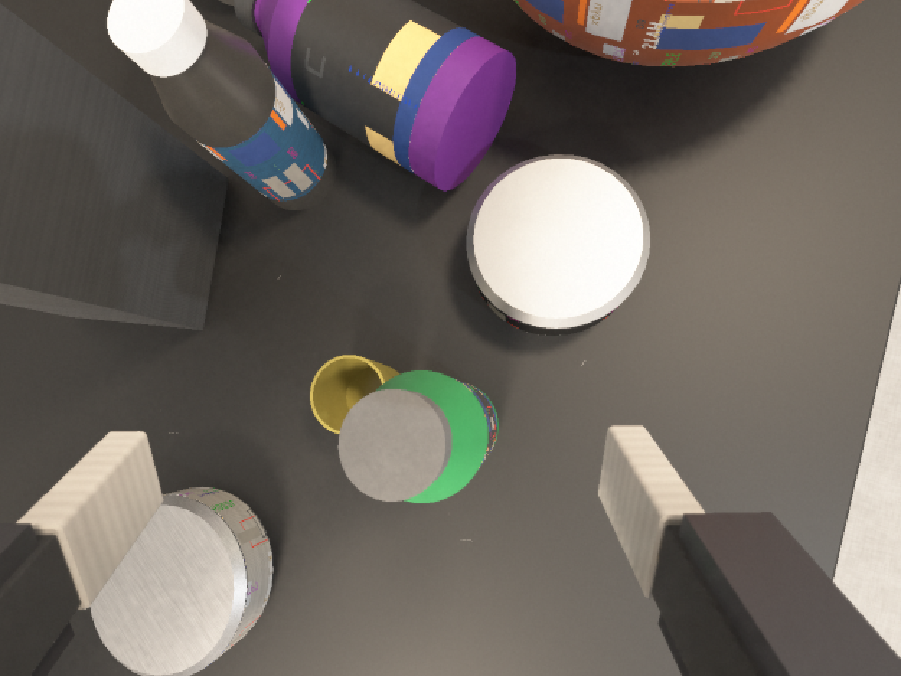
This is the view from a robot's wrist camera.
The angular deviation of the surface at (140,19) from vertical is 90°.
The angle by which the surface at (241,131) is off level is 90°.
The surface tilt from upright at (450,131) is 1°.
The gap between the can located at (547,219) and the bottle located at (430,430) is 3.7 cm.
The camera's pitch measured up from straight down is 11°.
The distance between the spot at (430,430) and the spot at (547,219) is 13.9 cm.
